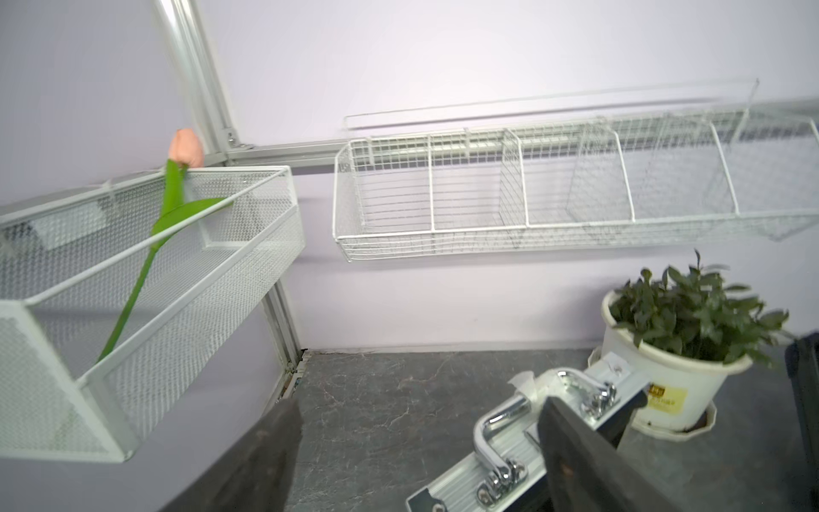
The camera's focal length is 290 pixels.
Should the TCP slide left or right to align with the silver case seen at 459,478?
right
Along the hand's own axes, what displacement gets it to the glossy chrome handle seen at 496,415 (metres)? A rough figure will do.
0.05 right; 0.09 down; 0.06 forward
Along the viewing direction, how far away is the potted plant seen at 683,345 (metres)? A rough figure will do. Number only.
0.36
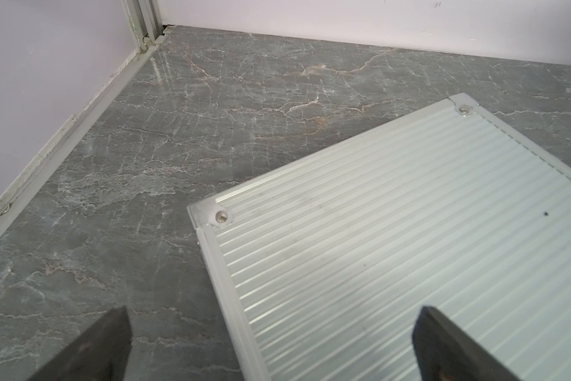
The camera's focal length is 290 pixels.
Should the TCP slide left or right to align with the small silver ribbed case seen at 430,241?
right
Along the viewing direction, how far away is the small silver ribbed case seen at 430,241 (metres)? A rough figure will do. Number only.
0.14
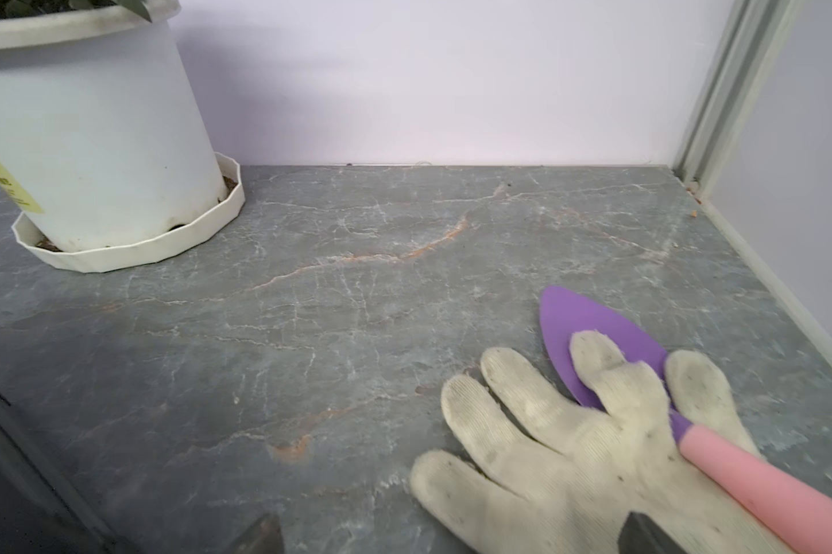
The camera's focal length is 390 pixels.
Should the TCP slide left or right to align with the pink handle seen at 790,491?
right
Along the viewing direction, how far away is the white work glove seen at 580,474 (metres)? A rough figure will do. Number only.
0.17
